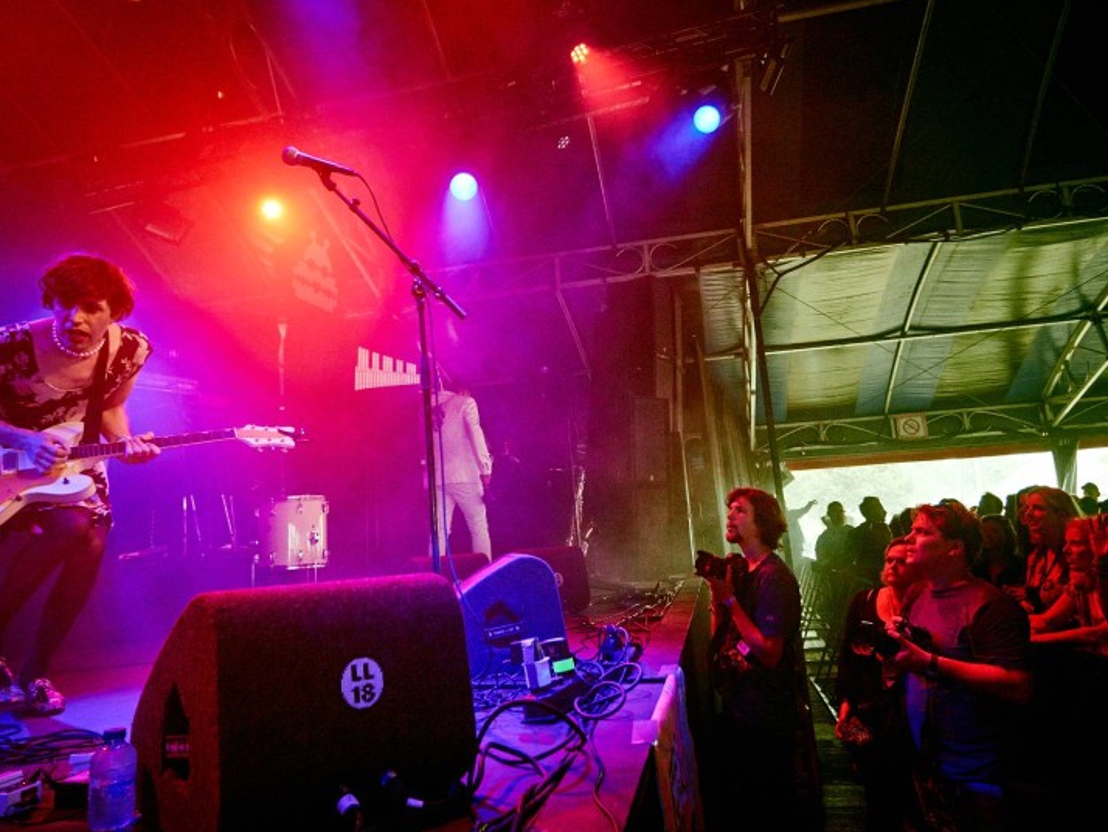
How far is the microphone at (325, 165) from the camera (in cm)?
276.7
